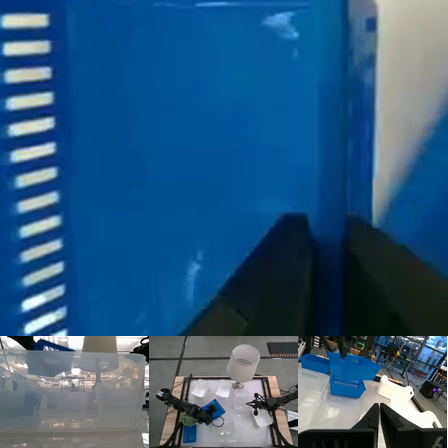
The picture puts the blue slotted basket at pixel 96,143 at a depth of 19 centimetres.
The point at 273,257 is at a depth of 9 centimetres.
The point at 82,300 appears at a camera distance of 20 centimetres.
